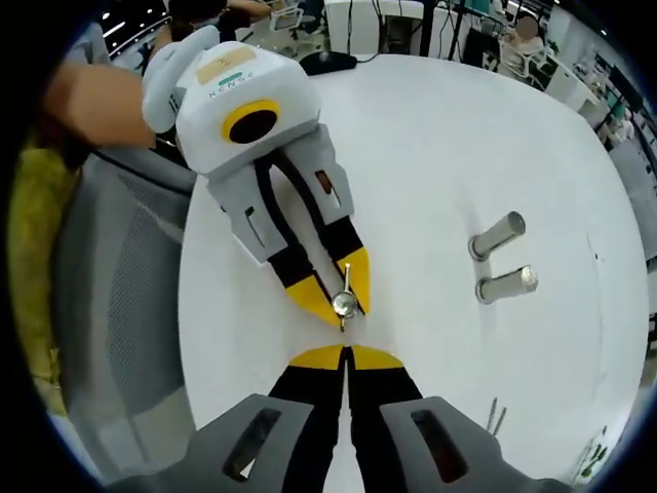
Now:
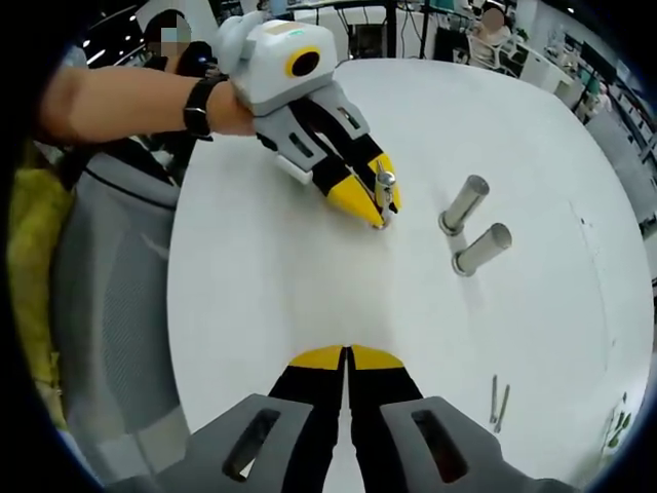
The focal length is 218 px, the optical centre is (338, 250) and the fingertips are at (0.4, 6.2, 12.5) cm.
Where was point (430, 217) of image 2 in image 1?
[460, 239]
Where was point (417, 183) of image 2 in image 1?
[450, 202]
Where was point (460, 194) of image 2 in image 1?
[496, 226]
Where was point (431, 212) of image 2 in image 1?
[462, 234]
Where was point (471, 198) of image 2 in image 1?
[506, 235]
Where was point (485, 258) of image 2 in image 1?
[509, 293]
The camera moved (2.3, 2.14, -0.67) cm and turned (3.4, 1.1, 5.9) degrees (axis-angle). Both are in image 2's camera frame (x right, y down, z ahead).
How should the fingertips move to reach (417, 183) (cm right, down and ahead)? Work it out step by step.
Match in image 1: (450, 202)
Lens distortion: too large to triangulate
Depth ≈ 20.7 cm
Right of the camera ≈ 8.1 cm
Down from the camera ≈ -6.9 cm
From the fingertips = (right, down, depth) - fingertips = (8.1, -6.9, 20.7) - (0.4, 6.2, 12.5) = (7.7, -13.1, 8.2) cm
Would the fingertips close on that exact spot? no
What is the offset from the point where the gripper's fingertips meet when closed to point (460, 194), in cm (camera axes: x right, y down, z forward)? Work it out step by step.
Match in image 1: (496, 226)
Lens distortion: noticeable, but triangulation still works here
Corrected for the turn = (496, 226) rotated by (-3.4, -1.1, -5.9) degrees = (486, 224)
Parallax in y = 224 - 194 = 30 px
Pixels from centre = 224 - 250 = -26 px
Depth = (focal length · move down - pixels from centre · move ahead) / parallax = (218 · 2.14 - (-26) · (-0.67)) / 30 = (466.52 - 17.42) / 30 = 449.1 / 30 = 15.0 cm
Right of the camera ≈ 9.6 cm
Down from the camera ≈ -4.5 cm
From the fingertips = (right, down, depth) - fingertips = (9.6, -4.5, 15.0) - (0.4, 6.2, 12.5) = (9.2, -10.7, 2.5) cm
Would the fingertips close on that exact spot? no
